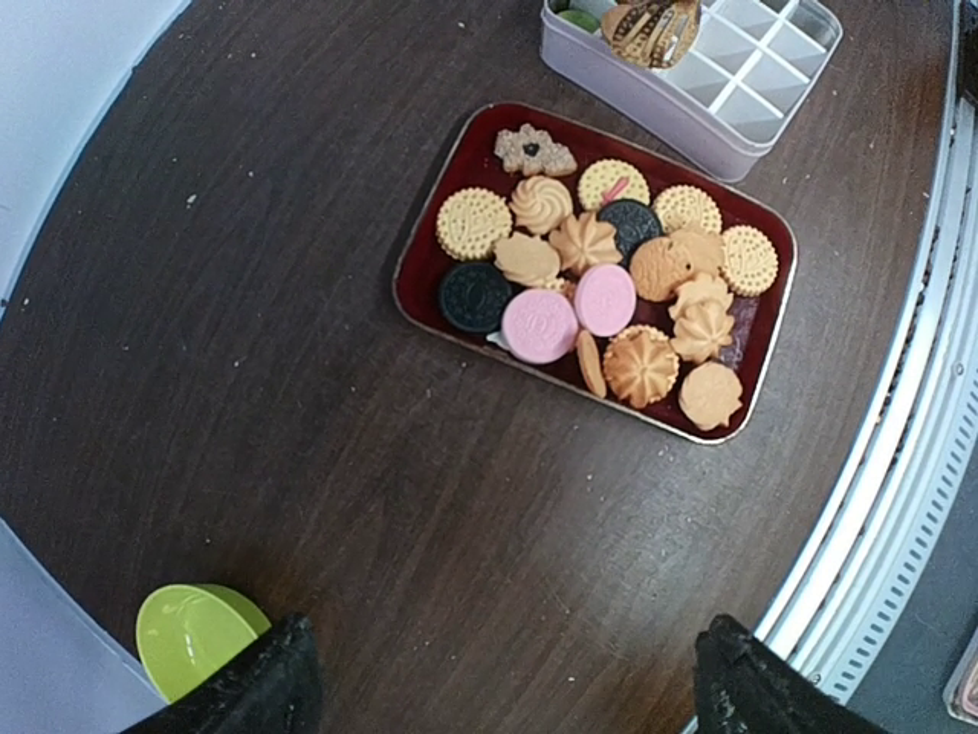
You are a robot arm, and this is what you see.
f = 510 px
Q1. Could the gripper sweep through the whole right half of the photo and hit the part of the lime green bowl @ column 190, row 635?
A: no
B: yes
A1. A

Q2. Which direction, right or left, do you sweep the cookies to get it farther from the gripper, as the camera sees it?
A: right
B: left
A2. A

